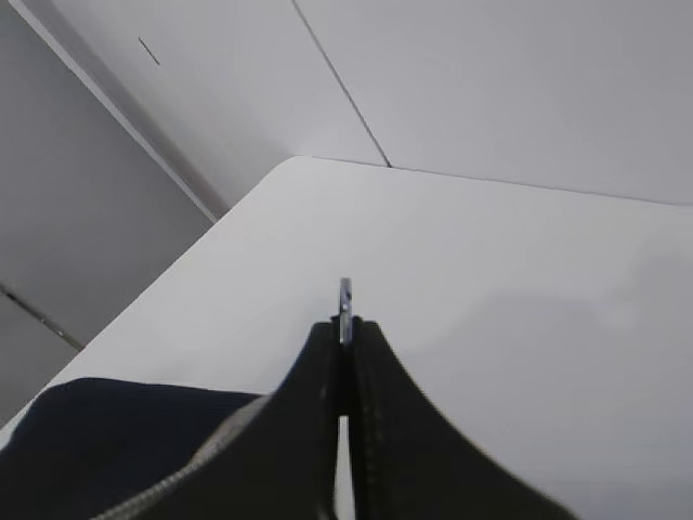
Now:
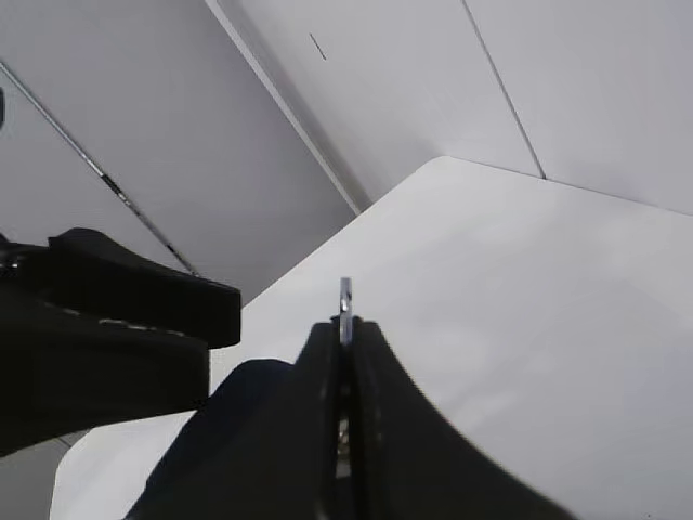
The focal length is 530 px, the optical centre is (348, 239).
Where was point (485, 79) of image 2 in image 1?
[324, 72]
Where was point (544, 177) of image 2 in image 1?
[389, 165]
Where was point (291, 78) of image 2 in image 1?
[122, 81]
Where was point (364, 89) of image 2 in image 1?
[203, 89]
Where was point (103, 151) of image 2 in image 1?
out of view
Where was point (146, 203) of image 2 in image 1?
out of view
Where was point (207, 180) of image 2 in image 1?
[32, 200]
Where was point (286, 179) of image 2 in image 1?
[129, 191]
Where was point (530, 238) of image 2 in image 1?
[383, 227]
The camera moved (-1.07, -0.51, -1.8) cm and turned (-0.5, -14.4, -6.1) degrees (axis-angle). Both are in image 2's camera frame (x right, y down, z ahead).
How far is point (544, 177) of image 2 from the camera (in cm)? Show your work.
Match in image 1: (389, 165)
Lens distortion: small
Corrected for the turn = (389, 165) rotated by (0.5, 14.4, 6.1) degrees = (537, 168)
Parallax in y = 168 − 177 = -9 px, too small to triangulate
Depth by eye ≈ 54.2 cm
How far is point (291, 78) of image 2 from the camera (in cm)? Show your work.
Match in image 1: (122, 81)
Lens distortion: small
Corrected for the turn = (122, 81) rotated by (0.5, 14.4, 6.1) degrees = (283, 72)
Parallax in x = 283 − 291 = -8 px, too small to triangulate
Depth by eye ≈ 101.6 cm
